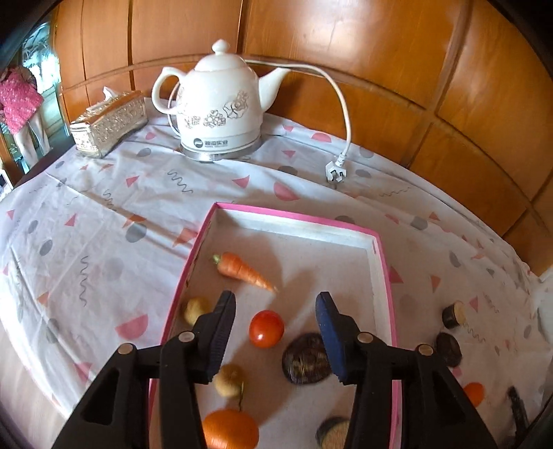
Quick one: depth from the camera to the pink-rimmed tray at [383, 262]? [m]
It's about 0.198m away.
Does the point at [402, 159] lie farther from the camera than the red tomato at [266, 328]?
Yep.
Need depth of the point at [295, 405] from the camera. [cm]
I'd estimate 13.3cm.
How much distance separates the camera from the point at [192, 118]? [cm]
Approximately 25.7cm.
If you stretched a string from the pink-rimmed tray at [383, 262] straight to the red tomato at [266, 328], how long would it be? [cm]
Around 13.6cm, point to point.
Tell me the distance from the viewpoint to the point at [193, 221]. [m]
The depth is 0.235m.
